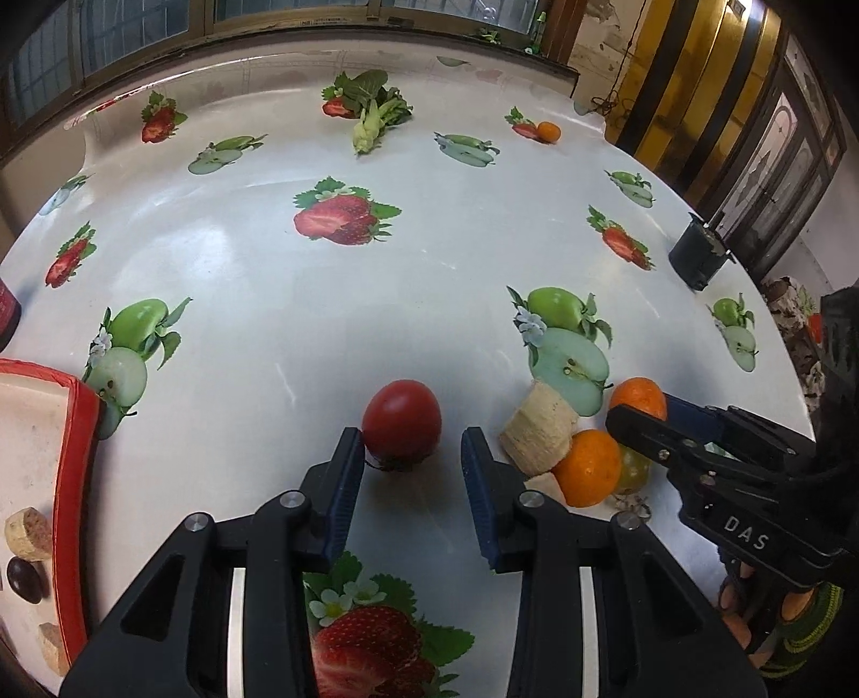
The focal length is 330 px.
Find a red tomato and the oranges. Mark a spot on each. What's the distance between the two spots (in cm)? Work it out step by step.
Red tomato: pixel (401, 424), depth ~ 11.3 cm
Oranges: pixel (588, 467), depth ~ 11.6 cm
Gap across the image ~ 7.9 cm
Depth gap = 11.6 - 11.3 = 0.3 cm
Total distance = sqrt(gap across the image**2 + depth gap**2) = sqrt(7.9**2 + 0.3**2) = 7.9 cm
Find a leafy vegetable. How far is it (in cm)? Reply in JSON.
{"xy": [376, 116], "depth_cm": 27.2}
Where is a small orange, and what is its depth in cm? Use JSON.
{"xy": [549, 130], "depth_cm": 36.8}
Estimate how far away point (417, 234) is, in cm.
21.4
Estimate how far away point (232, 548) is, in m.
0.060
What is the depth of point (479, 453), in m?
0.097
